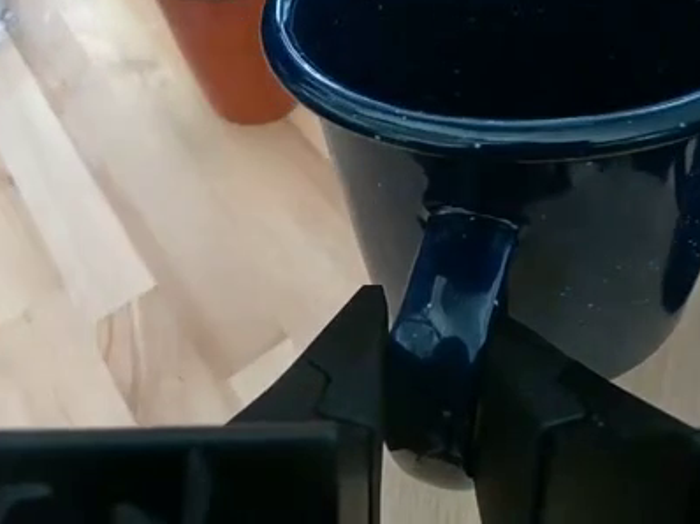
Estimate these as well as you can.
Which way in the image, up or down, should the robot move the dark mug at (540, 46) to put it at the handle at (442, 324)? Down.
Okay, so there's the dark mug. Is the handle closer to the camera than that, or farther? Closer.
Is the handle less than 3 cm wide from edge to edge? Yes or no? Yes.
